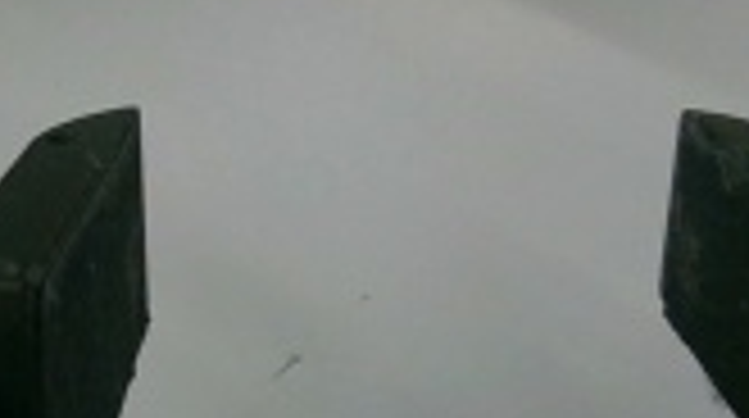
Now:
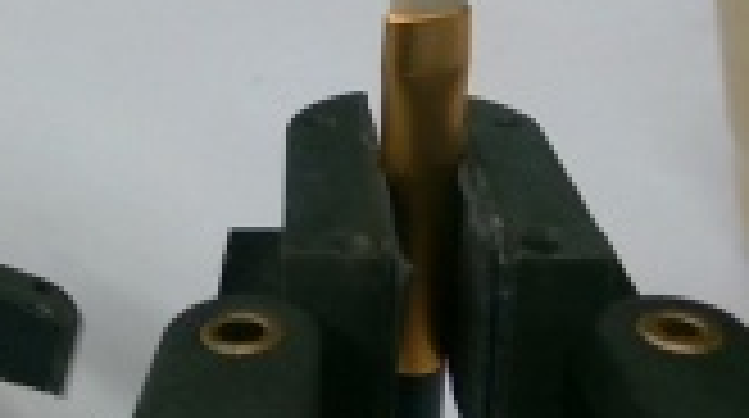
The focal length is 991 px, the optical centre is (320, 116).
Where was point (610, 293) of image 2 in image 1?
on the gripper
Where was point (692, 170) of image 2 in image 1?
out of view
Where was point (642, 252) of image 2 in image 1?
out of view
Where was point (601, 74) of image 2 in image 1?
out of view
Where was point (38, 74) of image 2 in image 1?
out of view
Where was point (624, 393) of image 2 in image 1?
on the gripper
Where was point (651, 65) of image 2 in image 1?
out of view
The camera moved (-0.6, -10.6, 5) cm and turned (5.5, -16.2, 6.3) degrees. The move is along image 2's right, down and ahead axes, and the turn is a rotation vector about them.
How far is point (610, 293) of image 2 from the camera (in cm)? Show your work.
Match in image 1: it moves with the camera, so can't triangulate
Estimated depth ≈ 7.7 cm
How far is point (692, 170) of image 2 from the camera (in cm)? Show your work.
Match in image 1: out of view, so can't triangulate
Estimated depth ≈ 26.3 cm
